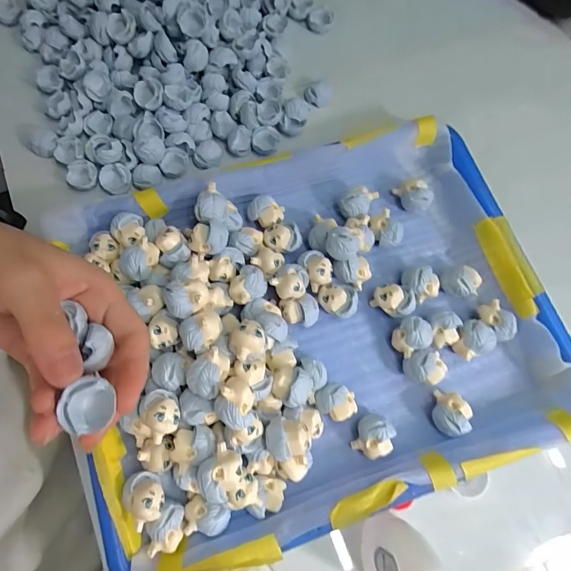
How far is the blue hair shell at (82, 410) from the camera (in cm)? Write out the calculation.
Endpoints: (87, 374), (87, 436)
Actual size ≈ 2.7 cm
Size in pixels = 436 - 374 = 62 px
Focal length ≈ 380 px
Depth = focal length × actual size / size in pixels = 380 × 2.7 / 62 = 16.5 cm
